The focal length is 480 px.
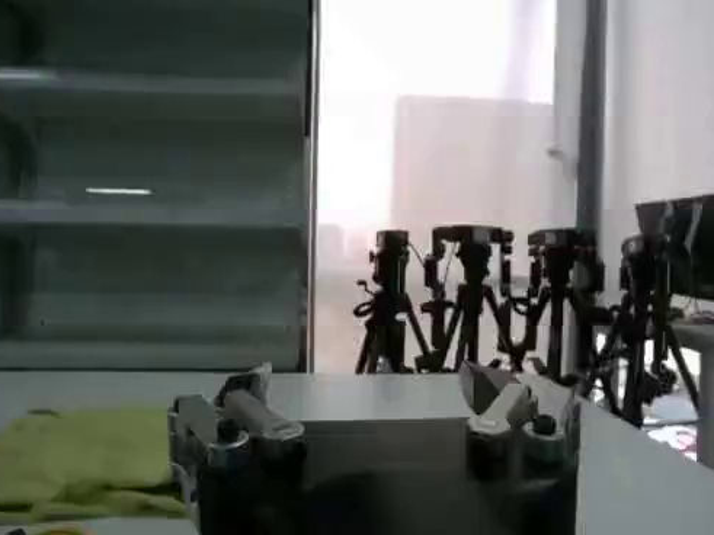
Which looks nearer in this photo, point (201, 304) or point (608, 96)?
point (201, 304)

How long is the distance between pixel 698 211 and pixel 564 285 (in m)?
0.54

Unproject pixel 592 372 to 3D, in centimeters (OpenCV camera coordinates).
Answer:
(67.7, 30.3, 136.8)

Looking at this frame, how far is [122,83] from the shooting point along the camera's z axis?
1218mm

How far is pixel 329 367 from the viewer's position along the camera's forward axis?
1.75 m

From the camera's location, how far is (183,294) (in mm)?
1570

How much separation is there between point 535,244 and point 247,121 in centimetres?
101.0

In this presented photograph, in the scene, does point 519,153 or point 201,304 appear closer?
point 201,304

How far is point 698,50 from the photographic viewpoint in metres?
1.92

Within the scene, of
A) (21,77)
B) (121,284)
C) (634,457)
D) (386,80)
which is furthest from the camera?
(386,80)

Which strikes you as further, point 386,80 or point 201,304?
point 386,80

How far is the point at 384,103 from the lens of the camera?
1.80 meters

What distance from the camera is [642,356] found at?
55.92 inches

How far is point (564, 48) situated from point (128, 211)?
5.555 feet

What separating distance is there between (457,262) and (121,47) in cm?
130.4

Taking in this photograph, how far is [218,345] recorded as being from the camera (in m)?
1.31

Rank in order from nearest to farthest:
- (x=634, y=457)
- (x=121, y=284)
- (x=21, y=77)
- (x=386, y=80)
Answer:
(x=634, y=457) < (x=21, y=77) < (x=121, y=284) < (x=386, y=80)

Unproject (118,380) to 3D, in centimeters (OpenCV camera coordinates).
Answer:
(-36.3, 17.1, 72.8)

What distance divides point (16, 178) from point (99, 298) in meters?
0.45

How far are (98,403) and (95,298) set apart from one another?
1.06 m

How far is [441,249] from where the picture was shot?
4.588 feet

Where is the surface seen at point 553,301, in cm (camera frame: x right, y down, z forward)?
(60.1, 10.5, 146.7)

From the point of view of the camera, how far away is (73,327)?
150.8 centimetres
